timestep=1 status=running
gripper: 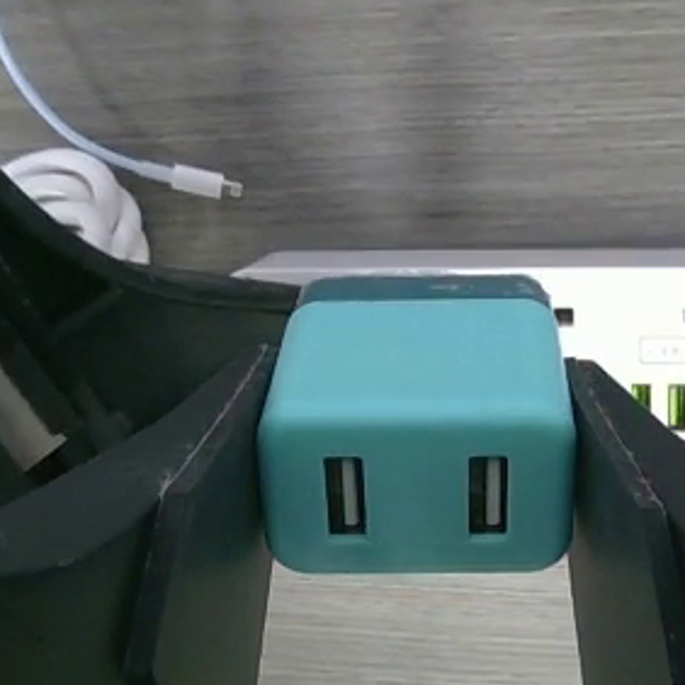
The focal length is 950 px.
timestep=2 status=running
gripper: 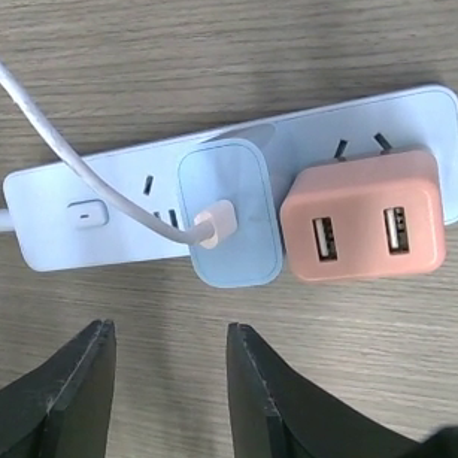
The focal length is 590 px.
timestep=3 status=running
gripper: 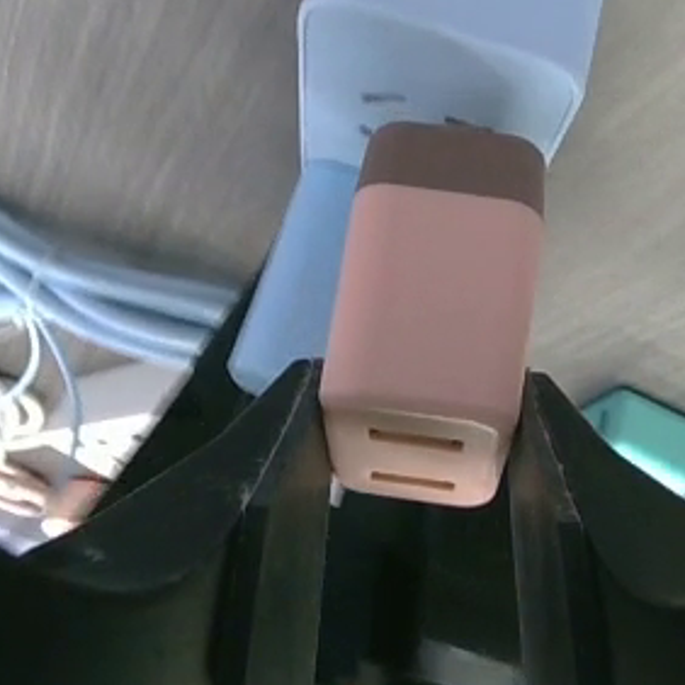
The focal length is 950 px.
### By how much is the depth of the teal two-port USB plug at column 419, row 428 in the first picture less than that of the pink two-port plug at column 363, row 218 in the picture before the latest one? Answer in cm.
3.1 centimetres

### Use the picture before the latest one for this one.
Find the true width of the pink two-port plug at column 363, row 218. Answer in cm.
3.9 centimetres

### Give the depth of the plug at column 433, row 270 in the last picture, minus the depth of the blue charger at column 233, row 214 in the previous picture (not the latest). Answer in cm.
-3.7 centimetres

